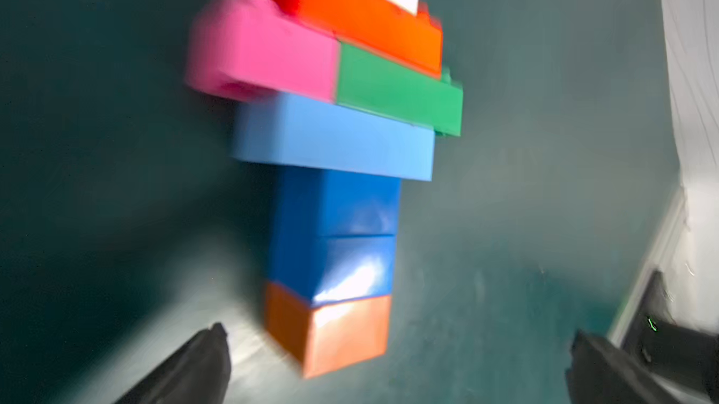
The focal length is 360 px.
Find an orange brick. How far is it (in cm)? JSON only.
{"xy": [335, 336], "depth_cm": 11.0}
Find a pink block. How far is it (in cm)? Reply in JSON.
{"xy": [257, 54], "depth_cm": 8.8}
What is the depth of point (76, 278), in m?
0.095
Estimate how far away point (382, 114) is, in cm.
11.2
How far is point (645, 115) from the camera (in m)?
0.443
